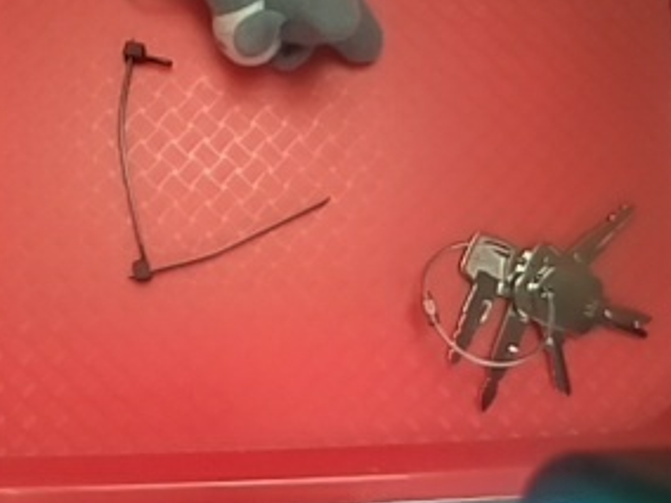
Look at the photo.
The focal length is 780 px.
I'm trying to figure out if the spot at 251,404 or the spot at 665,8 is closer to the camera. Which?
1) the spot at 665,8 2) the spot at 251,404

2)

Depth to the spot at 653,409, please.
1) 0.318 metres 2) 0.449 metres 3) 0.225 metres

1)

What's the range from the camera to the spot at 164,36?
1) 0.032 metres 2) 0.141 metres 3) 0.296 metres 4) 0.067 metres

3)

Tell me the distance from the viewpoint to the spot at 166,331.
1) 0.134 metres 2) 0.285 metres

2)

Distance from camera to the spot at 291,334: does it exceed 0.6 metres?
1) Yes 2) No

2)

